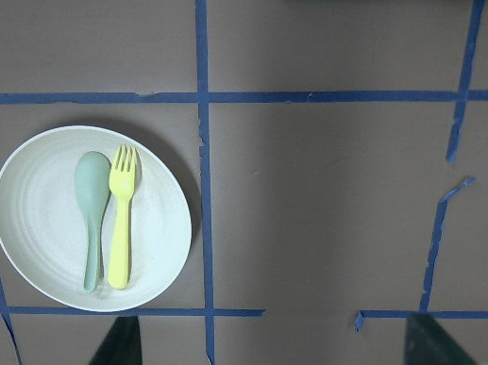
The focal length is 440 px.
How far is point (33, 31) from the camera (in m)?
0.398
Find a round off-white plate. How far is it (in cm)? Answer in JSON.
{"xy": [40, 228], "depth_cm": 46.5}
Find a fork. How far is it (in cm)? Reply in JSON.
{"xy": [122, 177], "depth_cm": 42.7}
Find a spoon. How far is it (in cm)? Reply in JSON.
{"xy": [92, 168], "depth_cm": 43.3}
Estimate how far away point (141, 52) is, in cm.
40.2
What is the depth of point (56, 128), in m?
0.405
